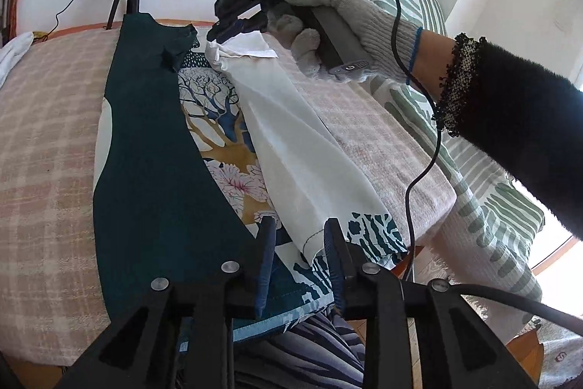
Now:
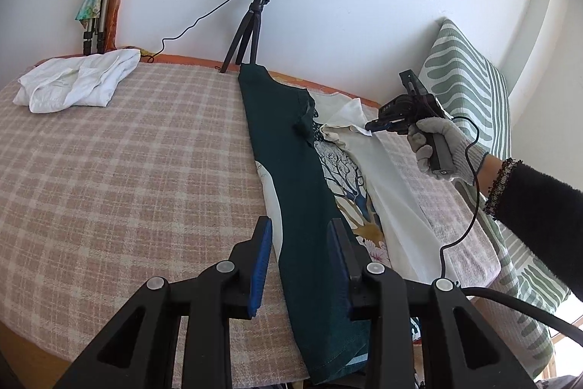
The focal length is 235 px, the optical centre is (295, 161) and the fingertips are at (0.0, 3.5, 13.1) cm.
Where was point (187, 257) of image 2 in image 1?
[22, 210]
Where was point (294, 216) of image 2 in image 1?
[126, 142]
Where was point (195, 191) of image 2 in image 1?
[41, 142]
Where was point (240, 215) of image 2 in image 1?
[73, 155]
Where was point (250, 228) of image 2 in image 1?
[79, 167]
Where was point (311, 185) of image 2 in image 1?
[158, 108]
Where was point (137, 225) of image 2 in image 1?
out of view
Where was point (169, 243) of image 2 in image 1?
[12, 199]
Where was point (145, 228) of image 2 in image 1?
[0, 190]
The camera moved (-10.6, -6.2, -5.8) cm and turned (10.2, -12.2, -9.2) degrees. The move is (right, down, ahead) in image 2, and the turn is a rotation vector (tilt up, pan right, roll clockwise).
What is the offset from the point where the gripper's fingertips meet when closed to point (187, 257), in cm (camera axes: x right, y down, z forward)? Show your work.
Same point in image 1: (22, 210)
Lens distortion: too large to triangulate
Depth by eye ≈ 18.0 cm
Right of the camera ≈ -9.5 cm
Down from the camera ≈ 8.5 cm
From the fingertips = (right, down, depth) - fingertips = (-9.5, 8.5, 18.0) - (0.0, 3.5, 13.1) = (-9.5, 5.0, 4.9) cm
Between the fingers? no
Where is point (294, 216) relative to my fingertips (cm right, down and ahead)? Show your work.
Same point in image 1: (126, 142)
Lens distortion: too large to triangulate
Depth by eye ≈ 25.0 cm
Right of the camera ≈ 0.0 cm
Down from the camera ≈ 6.0 cm
From the fingertips = (right, down, depth) - fingertips = (0.0, 6.0, 25.0) - (0.0, 3.5, 13.1) = (0.0, 2.5, 11.9) cm
Between the fingers? no
